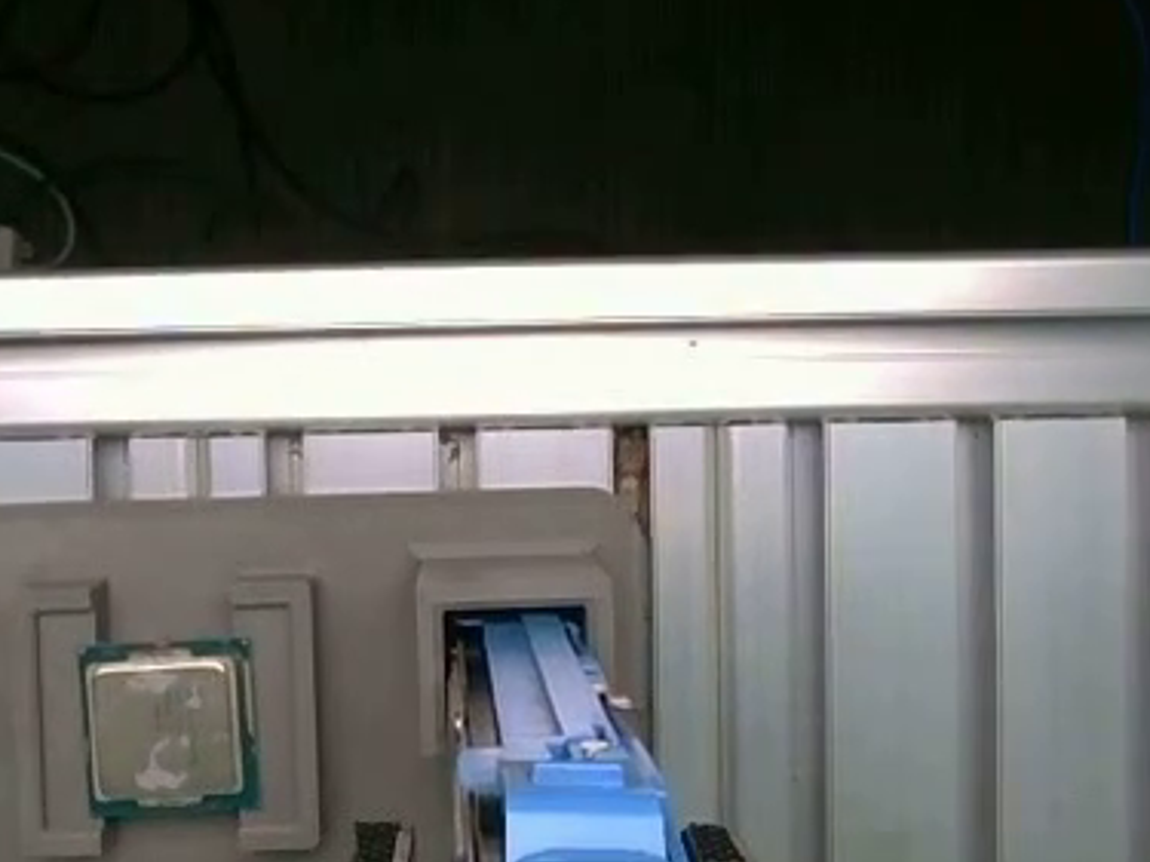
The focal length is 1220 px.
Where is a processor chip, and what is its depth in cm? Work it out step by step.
Pixel: (164, 704)
Edge pixels: (164, 648), (172, 808)
Size in pixels = √((172 − 164)² + (808 − 648)²) = 160 px
Real size ≈ 3.5 cm
Distance from the camera = focal length × real size ÷ size in pixels = 1220 × 3.5 ÷ 160 = 26.7 cm
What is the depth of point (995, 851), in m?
0.28
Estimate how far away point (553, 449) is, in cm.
27.9
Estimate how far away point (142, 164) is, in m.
1.10
